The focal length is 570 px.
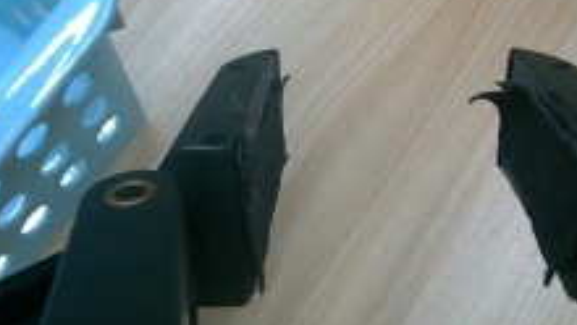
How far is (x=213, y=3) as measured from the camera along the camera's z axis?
0.204 meters

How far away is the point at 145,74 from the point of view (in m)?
0.196

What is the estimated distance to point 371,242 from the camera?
0.593 ft

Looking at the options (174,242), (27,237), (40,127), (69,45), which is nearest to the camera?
(174,242)

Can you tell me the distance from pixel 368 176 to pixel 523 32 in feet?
0.273

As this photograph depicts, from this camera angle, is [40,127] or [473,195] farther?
[473,195]

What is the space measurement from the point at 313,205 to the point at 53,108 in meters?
0.083

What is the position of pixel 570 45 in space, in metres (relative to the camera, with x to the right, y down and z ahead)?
(0.107, -0.044, 0.202)

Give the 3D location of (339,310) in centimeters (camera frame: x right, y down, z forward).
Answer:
(1.6, 4.4, 17.5)

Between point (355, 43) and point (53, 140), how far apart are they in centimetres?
10.5

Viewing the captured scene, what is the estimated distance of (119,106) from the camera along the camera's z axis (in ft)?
0.546

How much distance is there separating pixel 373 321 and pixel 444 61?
0.093 meters

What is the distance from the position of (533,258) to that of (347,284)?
0.061 meters

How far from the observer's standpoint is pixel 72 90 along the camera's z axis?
136mm

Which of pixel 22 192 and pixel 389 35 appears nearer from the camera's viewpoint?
pixel 22 192

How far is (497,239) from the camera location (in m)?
0.181

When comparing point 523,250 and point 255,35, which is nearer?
point 523,250

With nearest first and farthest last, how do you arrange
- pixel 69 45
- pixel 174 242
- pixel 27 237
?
pixel 174 242
pixel 69 45
pixel 27 237

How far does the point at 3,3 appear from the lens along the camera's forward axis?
0.582ft

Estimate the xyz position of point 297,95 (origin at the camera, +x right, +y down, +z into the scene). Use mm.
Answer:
(4, -23, 195)

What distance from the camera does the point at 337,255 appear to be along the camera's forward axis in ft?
0.590

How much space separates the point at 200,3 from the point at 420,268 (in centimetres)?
11.9

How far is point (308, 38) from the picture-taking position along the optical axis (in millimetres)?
201
